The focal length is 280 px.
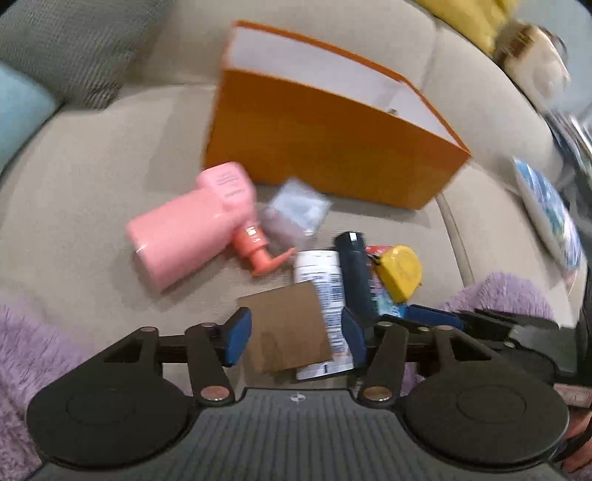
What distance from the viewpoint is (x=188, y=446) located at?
0.04 meters

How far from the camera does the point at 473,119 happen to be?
0.52 metres

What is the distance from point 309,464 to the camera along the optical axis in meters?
0.04

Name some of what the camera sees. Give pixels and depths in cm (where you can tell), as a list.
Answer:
- barcode [326,296]
- beige sofa seat [93,178]: 21.8 cm
- pink pump bottle [189,226]: 18.7 cm

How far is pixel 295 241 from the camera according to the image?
0.24 m

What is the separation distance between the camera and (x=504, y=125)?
544 millimetres

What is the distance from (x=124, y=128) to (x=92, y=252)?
6.54 inches

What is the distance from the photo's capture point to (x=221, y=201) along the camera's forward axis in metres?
0.21

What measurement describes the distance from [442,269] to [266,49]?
396 mm

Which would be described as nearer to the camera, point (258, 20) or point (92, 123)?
point (92, 123)

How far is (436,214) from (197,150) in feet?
1.15

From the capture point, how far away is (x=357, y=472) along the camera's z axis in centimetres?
3.7

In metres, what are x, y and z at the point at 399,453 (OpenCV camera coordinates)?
(0.020, 0.042, 0.041)

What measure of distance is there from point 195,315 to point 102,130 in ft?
0.82

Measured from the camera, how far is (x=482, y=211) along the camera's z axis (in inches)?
18.67

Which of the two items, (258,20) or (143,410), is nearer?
(143,410)

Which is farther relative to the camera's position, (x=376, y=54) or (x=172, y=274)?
(x=376, y=54)

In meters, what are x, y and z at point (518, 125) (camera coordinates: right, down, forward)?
(0.640, -0.349, 0.553)
